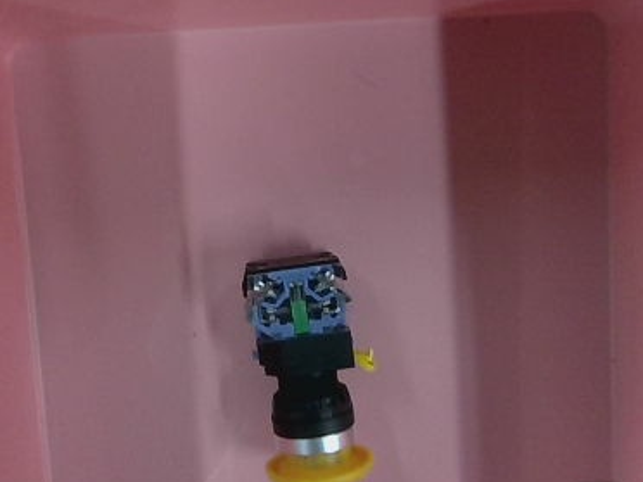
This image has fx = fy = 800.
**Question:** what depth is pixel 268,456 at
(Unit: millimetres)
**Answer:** around 304 millimetres

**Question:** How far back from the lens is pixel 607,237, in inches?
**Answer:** around 12.1 inches

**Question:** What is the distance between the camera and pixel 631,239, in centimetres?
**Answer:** around 29.7 centimetres

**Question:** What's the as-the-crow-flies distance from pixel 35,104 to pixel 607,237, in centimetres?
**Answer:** around 21.5 centimetres

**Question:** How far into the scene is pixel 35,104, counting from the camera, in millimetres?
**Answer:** around 275 millimetres

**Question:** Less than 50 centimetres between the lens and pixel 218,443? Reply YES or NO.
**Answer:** YES

